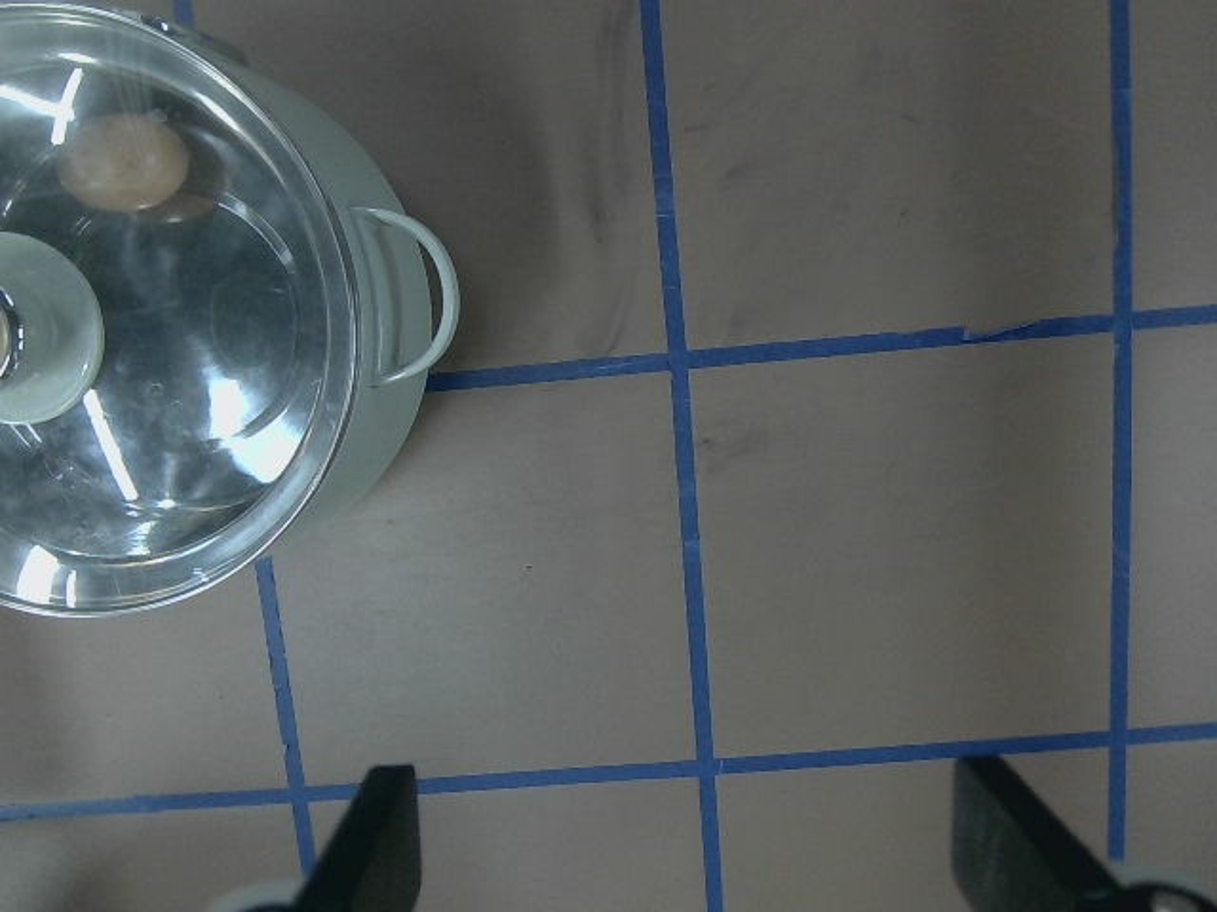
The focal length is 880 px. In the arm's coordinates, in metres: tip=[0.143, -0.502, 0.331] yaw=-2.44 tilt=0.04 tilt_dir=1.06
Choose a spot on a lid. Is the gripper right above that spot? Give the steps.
Lid: at (179, 303)
Spot straight below the gripper: (659, 496)
Gap right in the picture: about -0.236 m
Gap up in the picture: about 0.106 m
Picture right, in the arm's axes = (cos(yaw), sin(yaw)) = (cos(-2.44), sin(-2.44)) = (-0.764, -0.645)
Picture up, in the arm's axes = (-sin(yaw), cos(yaw)) = (0.645, -0.764)
Move = gap right * picture right + gap up * picture up = -0.236 * (-0.764, -0.645) + 0.106 * (0.645, -0.764) = (0.249, 0.071) m
Goal = tip + move = (0.143, -0.502) + (0.249, 0.071) = (0.392, -0.431) m
Distance to move = sqrt(0.249^2 + 0.071^2) = 0.259 m
Lined up (within 0.02 m)? 0.259 >= 0.02, so no
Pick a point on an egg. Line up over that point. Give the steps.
Egg: at (124, 162)
Spot straight below the gripper: (659, 496)
Gap right in the picture: about -0.242 m
Gap up in the picture: about 0.168 m
Picture right, in the arm's axes = (cos(yaw), sin(yaw)) = (cos(-2.44), sin(-2.44)) = (-0.764, -0.645)
Picture up, in the arm's axes = (-sin(yaw), cos(yaw)) = (0.645, -0.764)
Move = gap right * picture right + gap up * picture up = -0.242 * (-0.764, -0.645) + 0.168 * (0.645, -0.764) = (0.293, 0.028) m
Goal = tip + move = (0.143, -0.502) + (0.293, 0.028) = (0.436, -0.474) m
Distance to move = sqrt(0.293^2 + 0.028^2) = 0.294 m
Lined up to begin with (within 0.02 m)? 0.294 >= 0.02, so no
